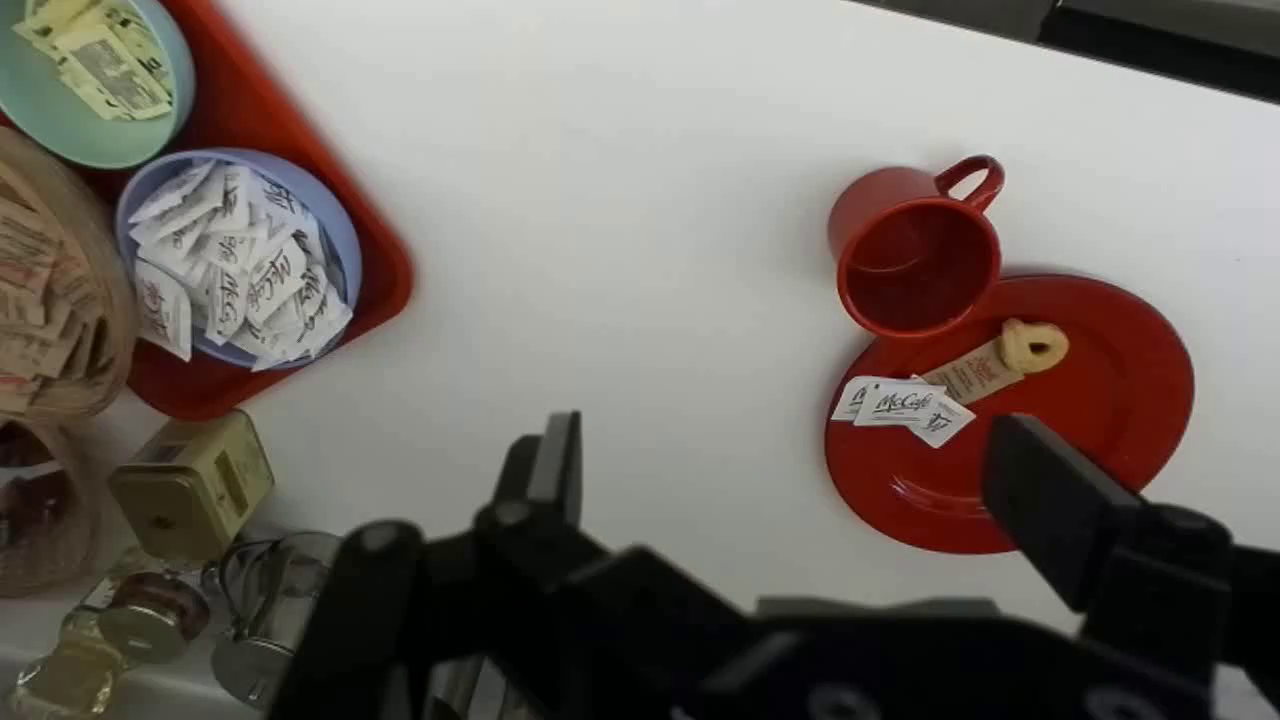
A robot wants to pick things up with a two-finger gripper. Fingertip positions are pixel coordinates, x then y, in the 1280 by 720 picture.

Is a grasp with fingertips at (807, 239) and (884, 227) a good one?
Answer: Yes

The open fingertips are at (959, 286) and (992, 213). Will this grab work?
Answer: No

